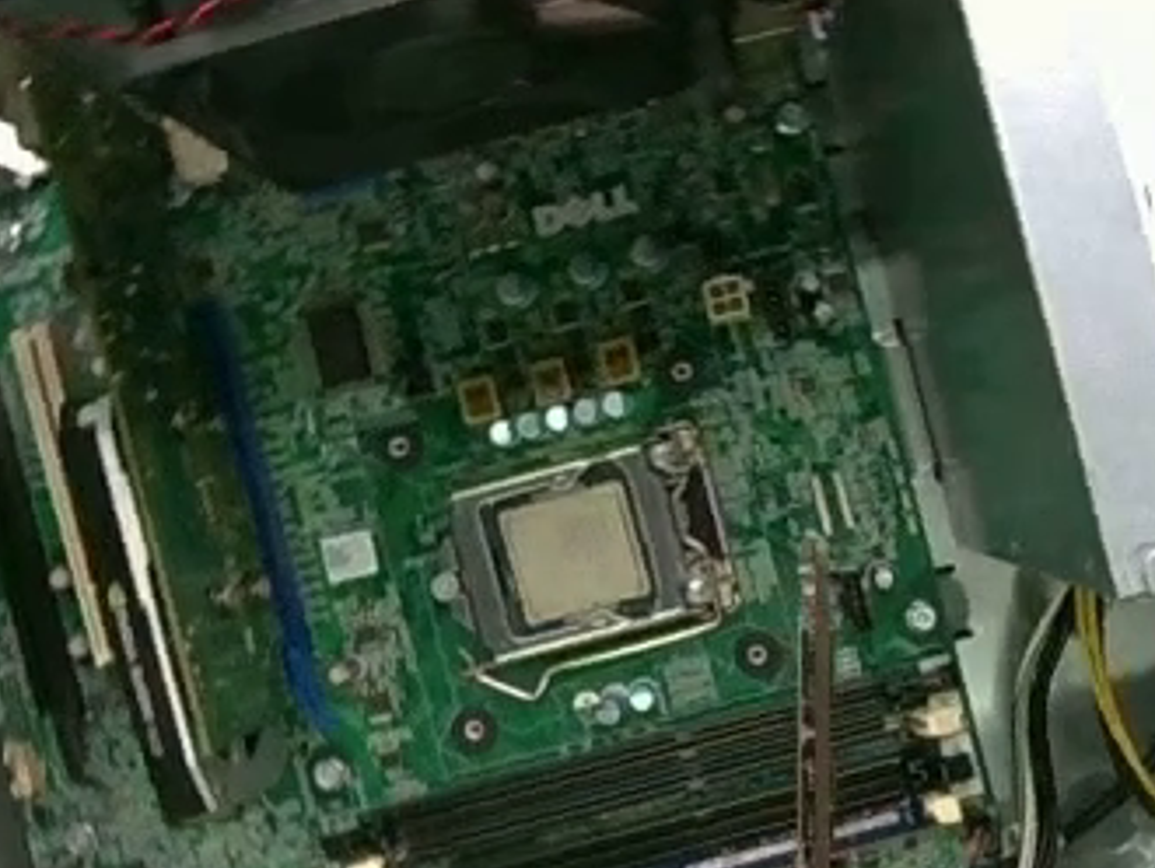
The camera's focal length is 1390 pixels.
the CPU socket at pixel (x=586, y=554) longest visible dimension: 7 centimeters
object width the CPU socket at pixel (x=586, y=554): 5 centimeters
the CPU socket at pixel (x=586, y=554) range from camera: 35 centimeters
